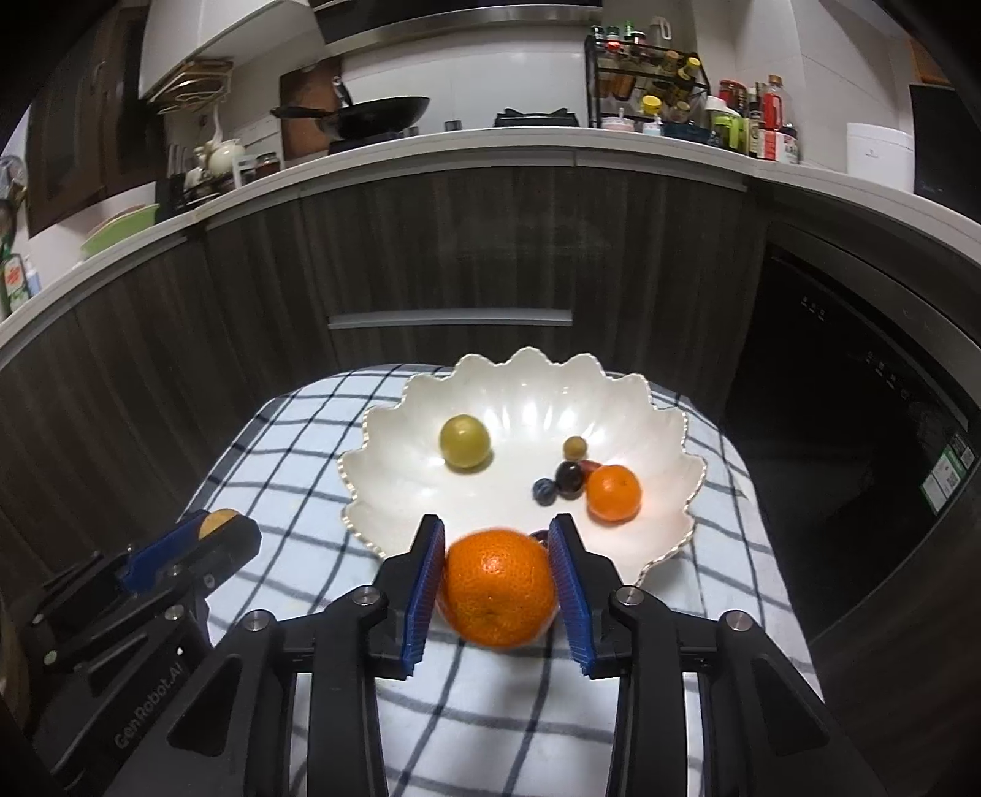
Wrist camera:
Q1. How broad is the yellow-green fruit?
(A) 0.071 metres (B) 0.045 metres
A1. (B) 0.045 metres

